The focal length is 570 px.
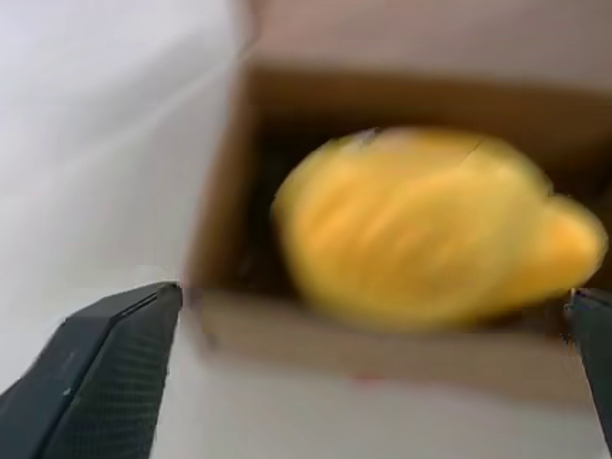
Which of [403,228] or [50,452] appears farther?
[403,228]

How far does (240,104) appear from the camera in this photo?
0.659ft

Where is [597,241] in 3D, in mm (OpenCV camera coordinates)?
(88, 4, 165)

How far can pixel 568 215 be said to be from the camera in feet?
0.543

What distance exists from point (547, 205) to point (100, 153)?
0.615ft

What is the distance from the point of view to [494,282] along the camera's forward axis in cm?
16.0

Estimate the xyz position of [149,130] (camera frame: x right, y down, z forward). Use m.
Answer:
(-0.069, -0.044, 0.258)

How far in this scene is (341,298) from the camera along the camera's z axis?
165 mm

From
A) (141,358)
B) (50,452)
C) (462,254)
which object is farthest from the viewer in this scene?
(462,254)

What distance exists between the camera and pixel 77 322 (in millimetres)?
76

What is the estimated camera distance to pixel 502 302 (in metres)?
0.166

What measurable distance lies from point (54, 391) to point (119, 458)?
0.015m

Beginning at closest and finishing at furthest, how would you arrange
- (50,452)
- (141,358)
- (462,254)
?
(50,452) < (141,358) < (462,254)

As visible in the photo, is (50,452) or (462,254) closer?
(50,452)

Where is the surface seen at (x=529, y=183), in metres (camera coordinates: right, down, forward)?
(0.067, -0.014, 0.165)

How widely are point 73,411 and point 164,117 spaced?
8.40 inches

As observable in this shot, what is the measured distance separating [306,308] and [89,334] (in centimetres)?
13.3

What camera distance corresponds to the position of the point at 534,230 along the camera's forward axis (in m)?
0.162

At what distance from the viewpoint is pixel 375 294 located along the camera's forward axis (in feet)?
0.535

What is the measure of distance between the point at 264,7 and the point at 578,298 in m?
0.163

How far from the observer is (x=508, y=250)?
15.9 cm
